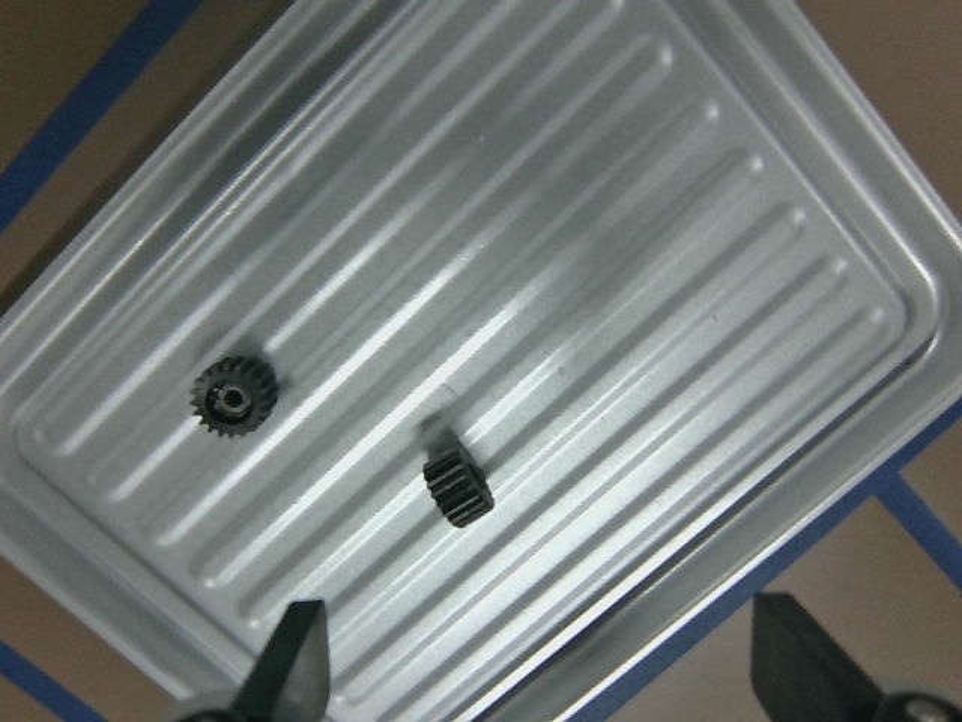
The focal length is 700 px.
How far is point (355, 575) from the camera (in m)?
0.217
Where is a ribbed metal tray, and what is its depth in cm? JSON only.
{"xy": [623, 236], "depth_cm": 19.6}
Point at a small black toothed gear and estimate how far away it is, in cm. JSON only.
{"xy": [235, 391], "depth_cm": 19.6}
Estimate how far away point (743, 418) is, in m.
0.209
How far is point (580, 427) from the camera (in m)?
0.208
